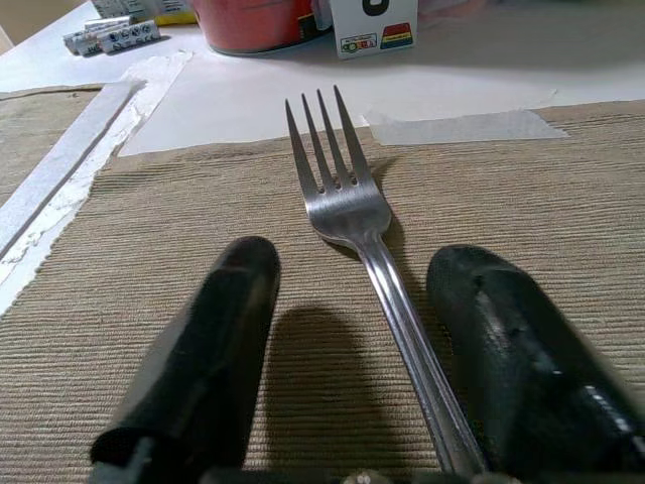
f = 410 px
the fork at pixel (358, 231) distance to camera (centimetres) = 12.3
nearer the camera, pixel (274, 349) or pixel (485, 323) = pixel (485, 323)
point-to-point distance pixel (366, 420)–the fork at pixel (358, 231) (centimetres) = 5.5
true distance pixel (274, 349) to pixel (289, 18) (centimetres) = 21.6
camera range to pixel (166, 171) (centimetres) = 17.1
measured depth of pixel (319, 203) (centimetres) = 13.4
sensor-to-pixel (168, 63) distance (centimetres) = 27.7
